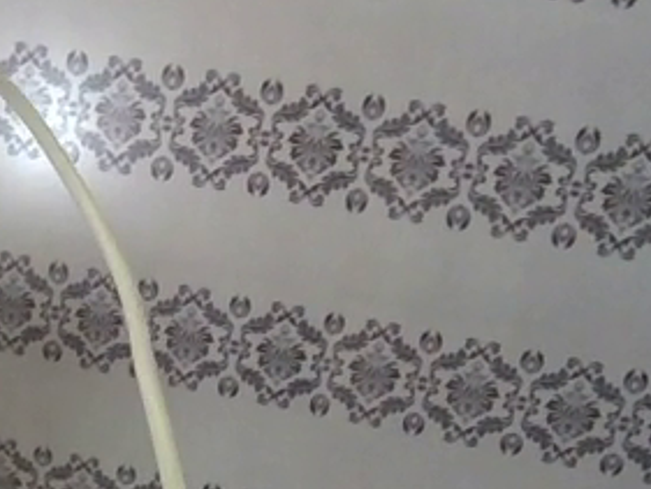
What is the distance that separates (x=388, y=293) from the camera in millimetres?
562

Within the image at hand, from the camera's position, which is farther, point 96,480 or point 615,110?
point 96,480

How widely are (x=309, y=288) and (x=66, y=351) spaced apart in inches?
6.59

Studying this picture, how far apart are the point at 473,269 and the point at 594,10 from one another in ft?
0.514

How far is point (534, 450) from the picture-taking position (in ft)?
1.909

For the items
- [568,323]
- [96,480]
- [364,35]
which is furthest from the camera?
[96,480]

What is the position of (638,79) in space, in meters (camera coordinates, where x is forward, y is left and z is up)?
(0.522, -0.167, 0.089)

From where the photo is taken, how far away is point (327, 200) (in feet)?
1.803

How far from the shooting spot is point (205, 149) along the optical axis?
1.793 ft

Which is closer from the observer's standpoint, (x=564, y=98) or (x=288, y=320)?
(x=564, y=98)

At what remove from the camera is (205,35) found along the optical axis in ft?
1.739

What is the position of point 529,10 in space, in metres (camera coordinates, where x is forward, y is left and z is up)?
(0.517, -0.108, 0.127)

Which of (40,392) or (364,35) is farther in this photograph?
(40,392)

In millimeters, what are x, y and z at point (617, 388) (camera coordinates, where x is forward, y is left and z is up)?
(567, -170, -85)

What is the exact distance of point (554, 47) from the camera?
1.709 feet

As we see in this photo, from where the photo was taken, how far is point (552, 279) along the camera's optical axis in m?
0.554

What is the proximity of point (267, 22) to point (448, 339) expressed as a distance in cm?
21.7

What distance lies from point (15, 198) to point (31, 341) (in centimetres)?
9.8

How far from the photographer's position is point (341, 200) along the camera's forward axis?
54.9 cm

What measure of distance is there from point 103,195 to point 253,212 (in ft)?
0.312

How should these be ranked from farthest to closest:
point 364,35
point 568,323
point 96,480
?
point 96,480, point 568,323, point 364,35

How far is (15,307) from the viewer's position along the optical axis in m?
0.580
